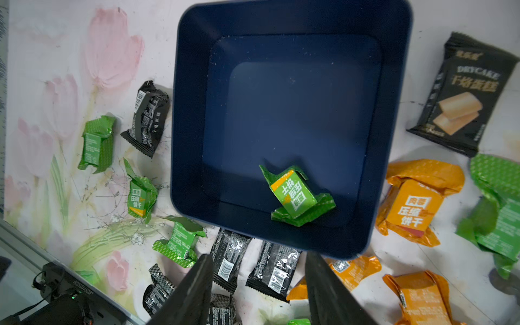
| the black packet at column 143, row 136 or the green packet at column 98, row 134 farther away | green packet |
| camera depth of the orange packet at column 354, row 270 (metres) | 0.172 |
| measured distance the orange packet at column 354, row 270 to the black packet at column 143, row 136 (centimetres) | 27.5 |
